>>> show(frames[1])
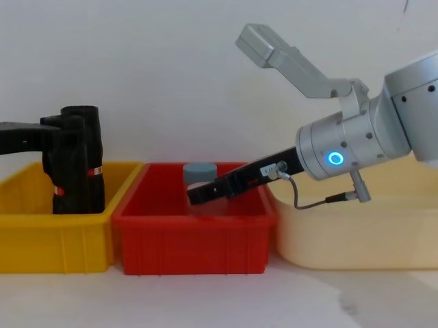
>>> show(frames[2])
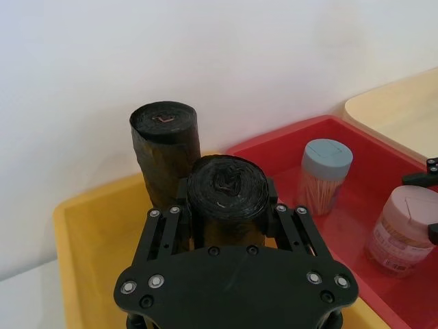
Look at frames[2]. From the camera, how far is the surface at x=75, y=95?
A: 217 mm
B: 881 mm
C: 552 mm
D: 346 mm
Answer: A
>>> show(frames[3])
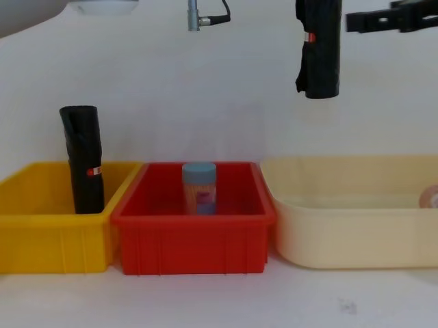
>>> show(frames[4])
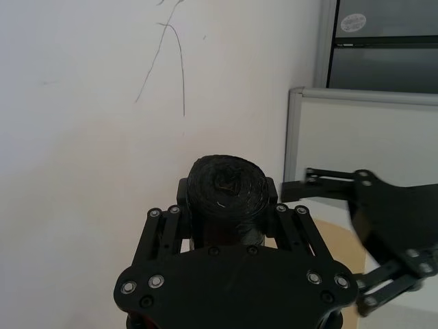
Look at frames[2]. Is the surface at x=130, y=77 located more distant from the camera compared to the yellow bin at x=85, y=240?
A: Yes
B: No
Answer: B
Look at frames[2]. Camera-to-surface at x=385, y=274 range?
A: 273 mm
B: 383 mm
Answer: A
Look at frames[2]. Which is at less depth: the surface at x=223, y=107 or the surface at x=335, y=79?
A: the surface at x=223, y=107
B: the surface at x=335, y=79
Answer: A
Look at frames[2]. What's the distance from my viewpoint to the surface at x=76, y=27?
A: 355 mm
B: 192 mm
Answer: B
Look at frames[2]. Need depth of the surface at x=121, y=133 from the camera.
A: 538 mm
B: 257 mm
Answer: B
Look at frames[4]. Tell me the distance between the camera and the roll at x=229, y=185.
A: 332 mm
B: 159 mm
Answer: B
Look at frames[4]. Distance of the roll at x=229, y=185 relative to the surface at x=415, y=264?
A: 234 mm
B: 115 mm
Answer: B
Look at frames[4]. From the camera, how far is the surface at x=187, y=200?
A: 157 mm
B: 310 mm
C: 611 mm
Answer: A
